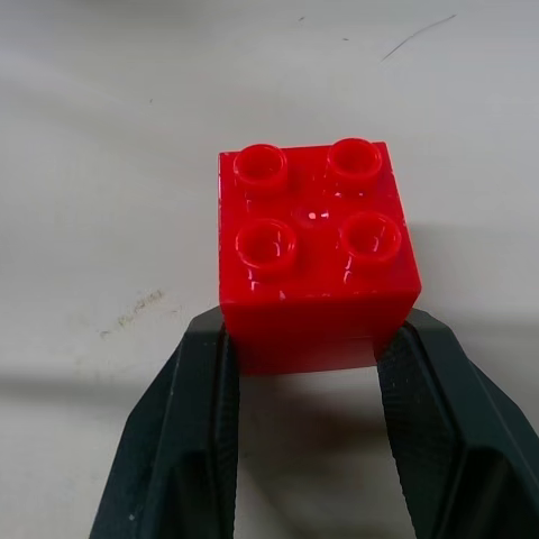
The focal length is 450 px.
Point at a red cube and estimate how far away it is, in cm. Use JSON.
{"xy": [320, 275], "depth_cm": 7.0}
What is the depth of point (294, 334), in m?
0.078
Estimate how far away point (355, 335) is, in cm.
8.0
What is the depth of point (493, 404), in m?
0.063
